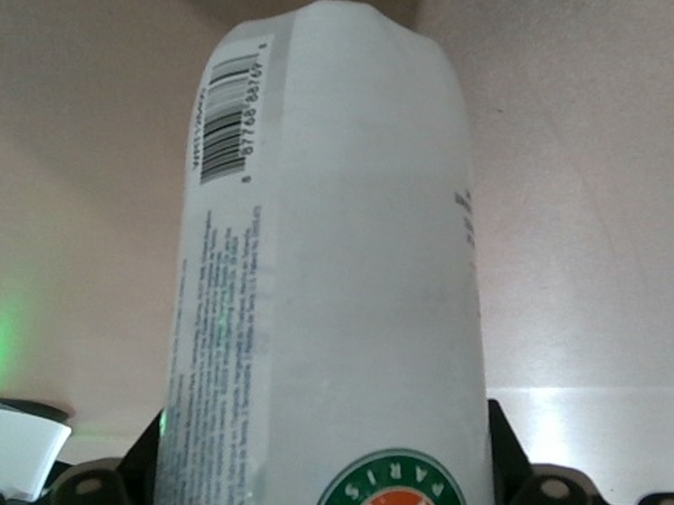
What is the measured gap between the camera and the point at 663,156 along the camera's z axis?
0.231 metres

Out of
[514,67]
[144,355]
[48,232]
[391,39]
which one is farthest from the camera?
[144,355]

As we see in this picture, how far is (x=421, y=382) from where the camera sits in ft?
0.376

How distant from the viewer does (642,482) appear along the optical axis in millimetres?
895

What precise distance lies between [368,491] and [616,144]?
0.587ft

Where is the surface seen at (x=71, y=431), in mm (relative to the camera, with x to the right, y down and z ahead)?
(-349, 236, 826)

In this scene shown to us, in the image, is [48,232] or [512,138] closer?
[512,138]

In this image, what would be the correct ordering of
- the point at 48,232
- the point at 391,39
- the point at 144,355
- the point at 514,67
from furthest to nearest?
the point at 144,355 → the point at 48,232 → the point at 514,67 → the point at 391,39

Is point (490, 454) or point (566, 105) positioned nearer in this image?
point (490, 454)

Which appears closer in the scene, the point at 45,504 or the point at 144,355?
the point at 45,504

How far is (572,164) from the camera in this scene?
239 millimetres

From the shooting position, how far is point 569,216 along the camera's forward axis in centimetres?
27.5

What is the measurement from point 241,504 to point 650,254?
0.868ft

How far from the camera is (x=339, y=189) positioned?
0.119 m

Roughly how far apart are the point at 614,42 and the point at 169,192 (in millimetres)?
200

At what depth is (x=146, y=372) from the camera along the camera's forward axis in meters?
0.552

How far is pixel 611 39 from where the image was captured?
182 mm

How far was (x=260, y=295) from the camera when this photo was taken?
0.116 m

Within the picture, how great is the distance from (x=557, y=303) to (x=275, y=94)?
0.282 meters

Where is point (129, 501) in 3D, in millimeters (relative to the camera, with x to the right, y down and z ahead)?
(-38, 45, 114)

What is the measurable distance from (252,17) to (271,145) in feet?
0.277

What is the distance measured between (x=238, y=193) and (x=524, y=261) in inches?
8.91

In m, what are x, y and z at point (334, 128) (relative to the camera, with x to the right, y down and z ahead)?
(0.000, -0.026, 0.122)
